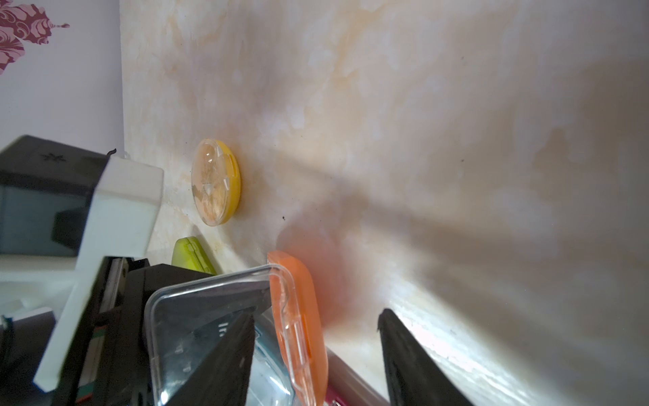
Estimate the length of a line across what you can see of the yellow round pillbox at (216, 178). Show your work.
True span ≈ 7.2 cm
Opposite edges: (216, 140), (216, 225)
Span in the image = 225 − 140 = 85 px
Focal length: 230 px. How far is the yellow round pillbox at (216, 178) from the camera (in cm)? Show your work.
Distance = focal length × true span / span in the image = 230 × 7.2 / 85 = 19.5 cm
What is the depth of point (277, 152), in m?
0.172
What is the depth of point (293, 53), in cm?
15.5
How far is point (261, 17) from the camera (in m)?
0.175
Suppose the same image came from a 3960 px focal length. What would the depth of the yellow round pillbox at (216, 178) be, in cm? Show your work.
Distance = focal length × true span / span in the image = 3960 × 7.2 / 85 = 335.4 cm
